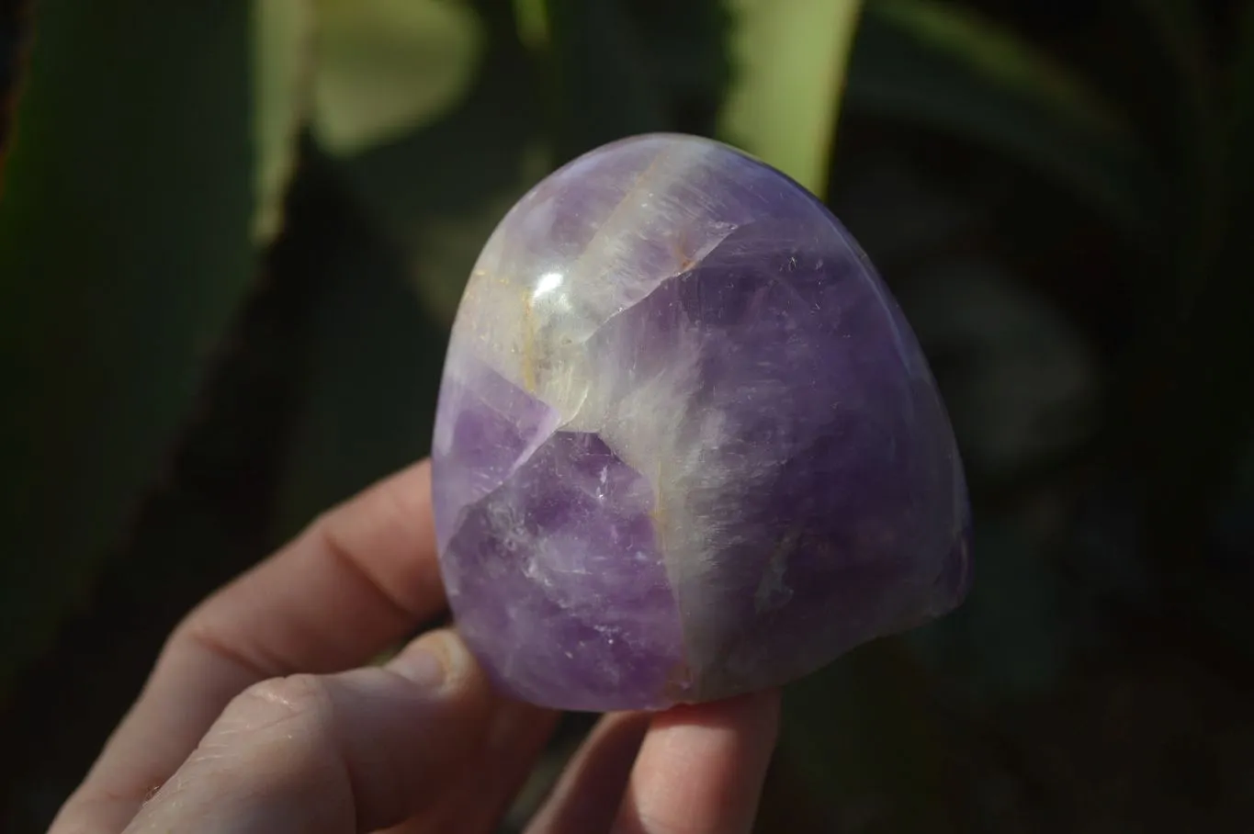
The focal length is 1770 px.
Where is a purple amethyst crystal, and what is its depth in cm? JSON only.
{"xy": [683, 436], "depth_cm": 23.3}
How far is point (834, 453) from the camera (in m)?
0.234
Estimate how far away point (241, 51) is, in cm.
31.8
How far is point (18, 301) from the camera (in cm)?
29.7
